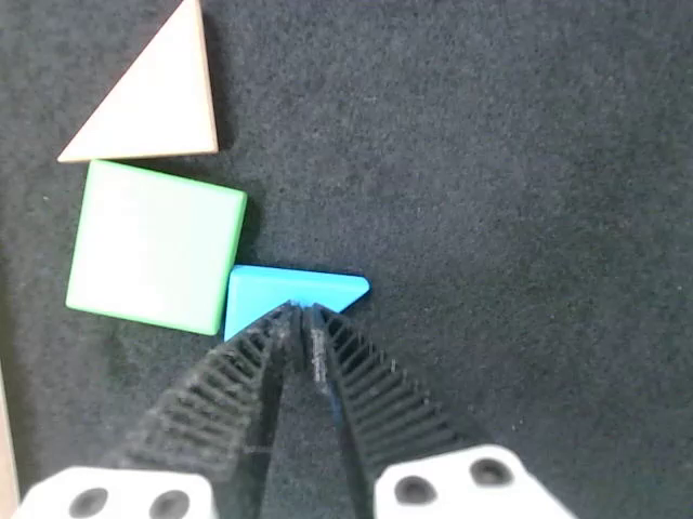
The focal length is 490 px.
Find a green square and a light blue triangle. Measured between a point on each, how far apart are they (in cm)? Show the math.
Green square: at (156, 243), depth: about 11.7 cm
Light blue triangle: at (325, 289), depth: about 12.6 cm
Gap across the image: about 4.1 cm
Depth gap = 12.6 - 11.7 = 0.9 cm
Straight-line distance = sqrt(gap across the image^2 + depth gap^2) = sqrt(4.1^2 + 0.9^2) = 4.2 cm
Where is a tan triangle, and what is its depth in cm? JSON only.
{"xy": [152, 102], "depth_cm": 11.7}
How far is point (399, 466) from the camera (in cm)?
7.8
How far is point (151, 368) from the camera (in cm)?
13.1
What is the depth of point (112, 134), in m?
0.117
